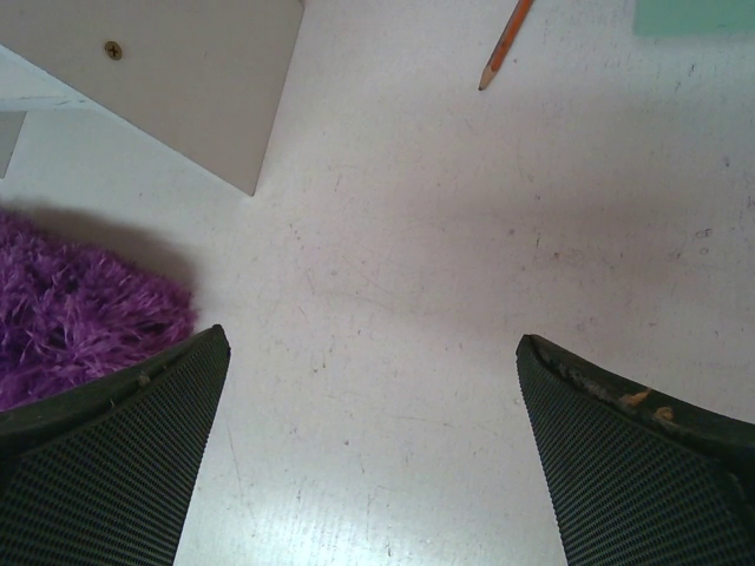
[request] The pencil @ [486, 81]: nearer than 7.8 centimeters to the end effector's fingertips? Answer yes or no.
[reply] No.
